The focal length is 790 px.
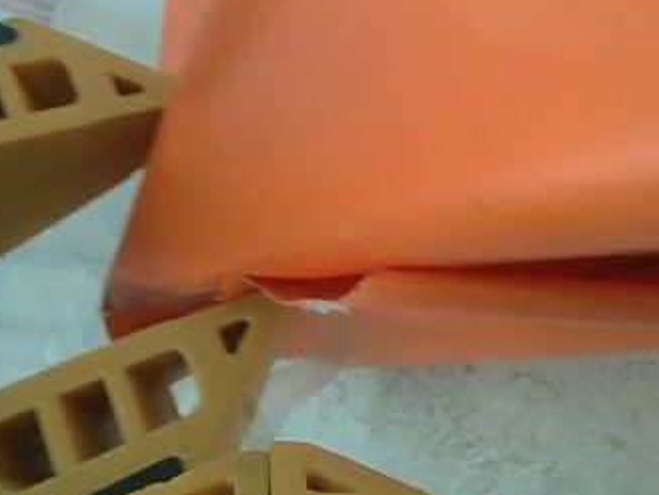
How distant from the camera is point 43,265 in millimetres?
520

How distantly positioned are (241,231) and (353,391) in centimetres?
10.8

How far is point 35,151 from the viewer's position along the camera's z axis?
0.14 meters

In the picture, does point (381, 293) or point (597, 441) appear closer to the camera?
point (381, 293)

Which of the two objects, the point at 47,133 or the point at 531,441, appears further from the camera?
the point at 531,441

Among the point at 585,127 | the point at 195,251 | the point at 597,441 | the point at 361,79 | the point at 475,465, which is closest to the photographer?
the point at 585,127

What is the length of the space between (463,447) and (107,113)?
10.4cm

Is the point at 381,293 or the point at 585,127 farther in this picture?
the point at 381,293

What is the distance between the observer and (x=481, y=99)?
80 millimetres

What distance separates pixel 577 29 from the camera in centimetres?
7.1

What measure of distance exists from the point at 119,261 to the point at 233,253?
0.04 metres

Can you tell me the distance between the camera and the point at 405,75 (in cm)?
8.9

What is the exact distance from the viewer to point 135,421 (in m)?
0.12

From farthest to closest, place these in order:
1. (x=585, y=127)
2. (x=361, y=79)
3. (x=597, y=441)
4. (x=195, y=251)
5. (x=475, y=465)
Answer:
(x=475, y=465) → (x=597, y=441) → (x=195, y=251) → (x=361, y=79) → (x=585, y=127)

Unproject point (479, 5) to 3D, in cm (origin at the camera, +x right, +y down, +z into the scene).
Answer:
(1.5, -2.5, 8.1)

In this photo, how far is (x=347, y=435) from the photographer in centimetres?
21.2

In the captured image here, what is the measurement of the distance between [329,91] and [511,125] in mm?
31

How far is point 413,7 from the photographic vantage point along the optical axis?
89 millimetres

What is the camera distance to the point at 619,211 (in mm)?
71

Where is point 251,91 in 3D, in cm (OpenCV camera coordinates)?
(-1.2, -2.3, 11.5)

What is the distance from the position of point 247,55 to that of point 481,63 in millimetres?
48

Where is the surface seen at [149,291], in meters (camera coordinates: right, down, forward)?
(-0.033, 0.008, 0.141)

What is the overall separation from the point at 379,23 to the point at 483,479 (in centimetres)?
11.1
